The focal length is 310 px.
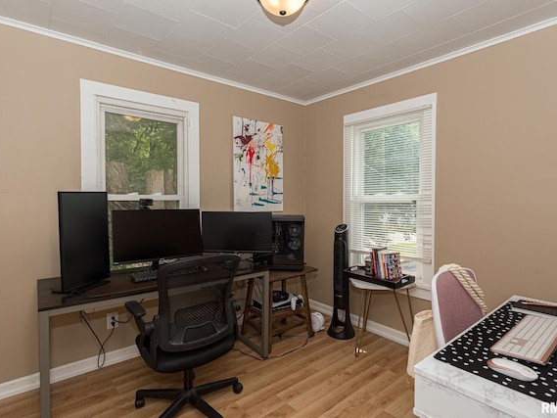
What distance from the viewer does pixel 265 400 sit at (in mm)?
2087

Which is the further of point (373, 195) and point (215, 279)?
point (373, 195)

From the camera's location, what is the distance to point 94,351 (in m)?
2.46

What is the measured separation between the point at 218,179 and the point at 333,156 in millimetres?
1329

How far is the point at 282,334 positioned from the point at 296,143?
2161 millimetres

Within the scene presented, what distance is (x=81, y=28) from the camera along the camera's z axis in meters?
2.16

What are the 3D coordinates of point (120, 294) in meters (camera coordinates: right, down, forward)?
(-0.99, 0.53, 1.93)

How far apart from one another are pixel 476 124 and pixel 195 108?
2.38m

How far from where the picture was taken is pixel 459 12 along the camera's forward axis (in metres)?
1.98

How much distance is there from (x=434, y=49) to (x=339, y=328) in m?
2.66

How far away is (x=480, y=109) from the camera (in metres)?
2.42

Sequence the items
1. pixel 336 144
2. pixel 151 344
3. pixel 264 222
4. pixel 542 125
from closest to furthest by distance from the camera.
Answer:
pixel 151 344
pixel 542 125
pixel 264 222
pixel 336 144

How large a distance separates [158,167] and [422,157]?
2.36 meters

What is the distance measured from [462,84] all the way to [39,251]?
3.45 meters

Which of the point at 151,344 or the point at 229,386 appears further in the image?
the point at 229,386

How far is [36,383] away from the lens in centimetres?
220

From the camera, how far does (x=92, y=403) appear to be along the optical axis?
2050 millimetres

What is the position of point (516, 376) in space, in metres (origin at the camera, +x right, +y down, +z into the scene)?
(0.73, 0.52, 0.97)

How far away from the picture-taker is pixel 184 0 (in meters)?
1.85

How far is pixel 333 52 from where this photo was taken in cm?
252

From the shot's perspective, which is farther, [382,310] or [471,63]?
[382,310]

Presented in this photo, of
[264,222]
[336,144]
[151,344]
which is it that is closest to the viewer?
[151,344]

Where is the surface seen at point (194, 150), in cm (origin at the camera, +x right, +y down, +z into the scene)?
(-79, -55, 290)
